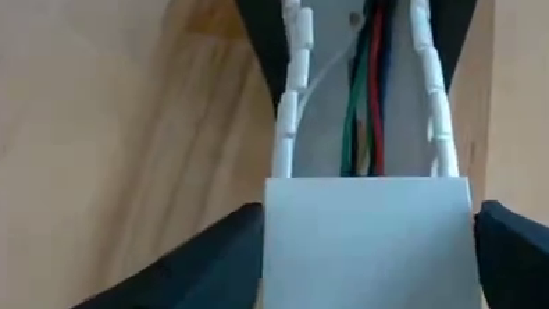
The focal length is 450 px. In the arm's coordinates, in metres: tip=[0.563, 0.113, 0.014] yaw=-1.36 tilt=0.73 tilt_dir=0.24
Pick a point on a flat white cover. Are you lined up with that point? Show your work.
Flat white cover: at (369, 276)
Spot straight below the gripper: (381, 226)
Error right in the image: about -0.004 m
Error up in the image: about -0.013 m
Image right, in the arm's axes = (cos(yaw), sin(yaw)) = (cos(-1.36), sin(-1.36)) = (0.209, -0.978)
Image up, in the arm's axes = (-sin(yaw), cos(yaw)) = (0.978, 0.209)
Move = error right * image right + error up * image up = -0.004 * (0.209, -0.978) + (-0.013) * (0.978, 0.209) = (-0.014, 0.001) m
Target = tip + move = (0.563, 0.113) + (-0.014, 0.001) = (0.549, 0.114) m
Distance to move = sqrt((-0.014)^2 + 0.001^2) = 0.014 m
Lined up (within 0.02 m)? 0.014 < 0.02, so yes
